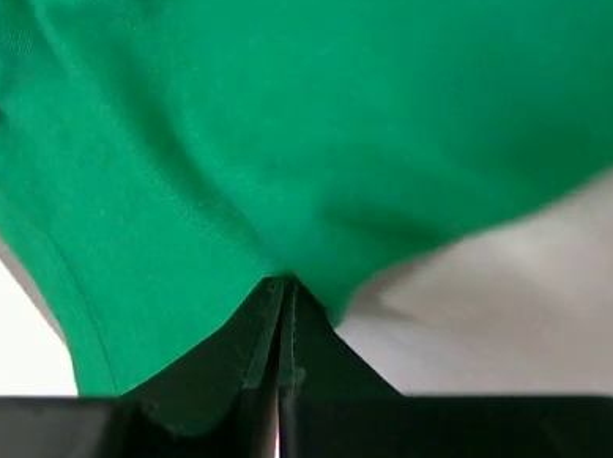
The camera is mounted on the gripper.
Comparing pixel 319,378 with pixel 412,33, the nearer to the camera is pixel 319,378.
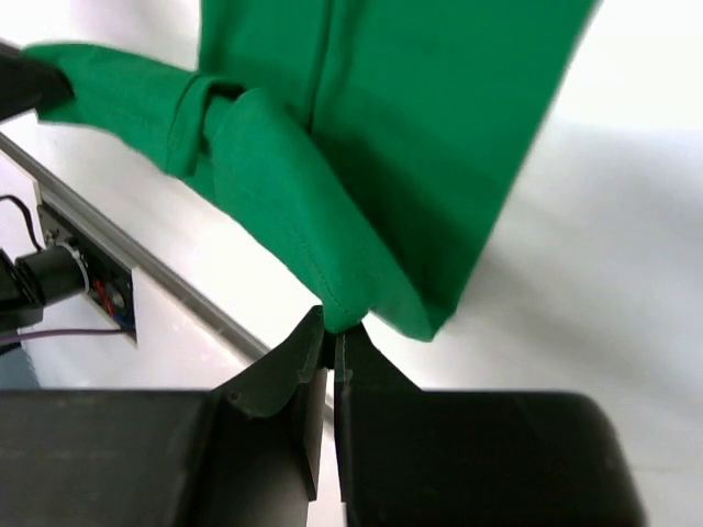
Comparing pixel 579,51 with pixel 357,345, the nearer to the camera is pixel 357,345.
